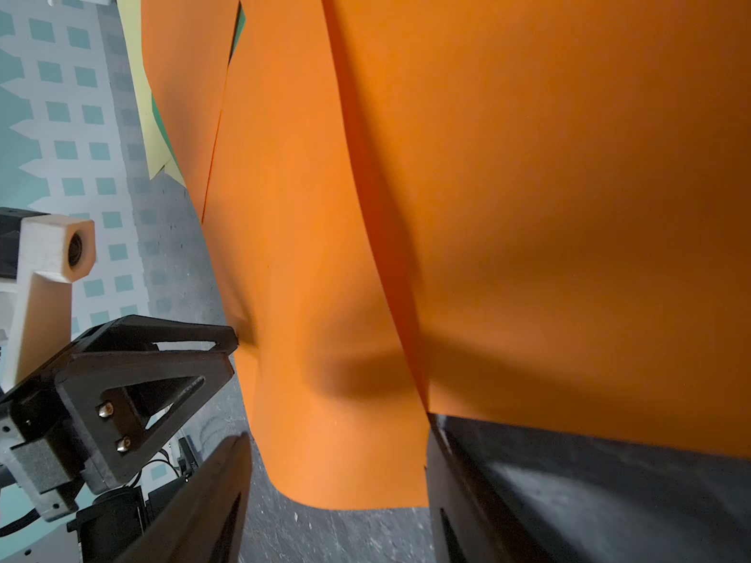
Along the approach direction, how far must the gripper still advance to reach the gripped orange sheet located at column 188, row 29, in centimetres? Just the number.

17.8

The top orange sheet located at column 559, row 254 — how much sideways and how much up or down to line up, in centimetres? Just the number. Positive means right and up.

[4.4, 6.4]

is the gripper right of the gripped orange sheet located at column 188, row 29
Answer yes or no.

yes

